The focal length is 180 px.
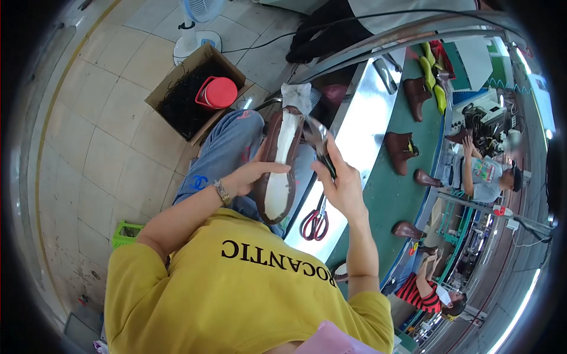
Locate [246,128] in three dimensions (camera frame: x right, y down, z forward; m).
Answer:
(-0.102, -0.136, 0.468)

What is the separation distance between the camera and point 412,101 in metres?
0.725

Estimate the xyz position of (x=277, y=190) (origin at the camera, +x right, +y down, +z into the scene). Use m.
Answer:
(-0.015, 0.025, 0.385)

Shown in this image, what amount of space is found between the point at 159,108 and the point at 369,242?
1.078m

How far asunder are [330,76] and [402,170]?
0.796m

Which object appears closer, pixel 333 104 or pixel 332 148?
pixel 332 148

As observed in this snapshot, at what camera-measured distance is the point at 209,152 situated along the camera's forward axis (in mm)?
460

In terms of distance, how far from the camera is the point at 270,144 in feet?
1.215

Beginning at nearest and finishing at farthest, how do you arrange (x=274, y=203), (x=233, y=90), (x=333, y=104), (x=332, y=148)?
(x=332, y=148) → (x=274, y=203) → (x=233, y=90) → (x=333, y=104)

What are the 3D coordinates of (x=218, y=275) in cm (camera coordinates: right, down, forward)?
(-6.8, 10.0, 15.9)

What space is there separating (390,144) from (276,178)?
23.89 inches

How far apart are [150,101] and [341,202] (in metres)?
0.926

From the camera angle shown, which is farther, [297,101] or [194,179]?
[297,101]

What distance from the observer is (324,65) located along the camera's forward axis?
1.927 ft

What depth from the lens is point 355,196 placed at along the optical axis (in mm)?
290

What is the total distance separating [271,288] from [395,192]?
0.871m

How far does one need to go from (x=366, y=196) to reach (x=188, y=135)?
94.4 centimetres

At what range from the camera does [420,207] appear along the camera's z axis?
3.239 feet

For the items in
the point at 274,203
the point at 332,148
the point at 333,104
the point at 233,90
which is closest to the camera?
the point at 332,148

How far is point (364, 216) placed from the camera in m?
0.300

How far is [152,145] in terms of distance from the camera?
0.925 metres

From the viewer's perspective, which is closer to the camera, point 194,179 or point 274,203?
point 274,203

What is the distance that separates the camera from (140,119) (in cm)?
84.1
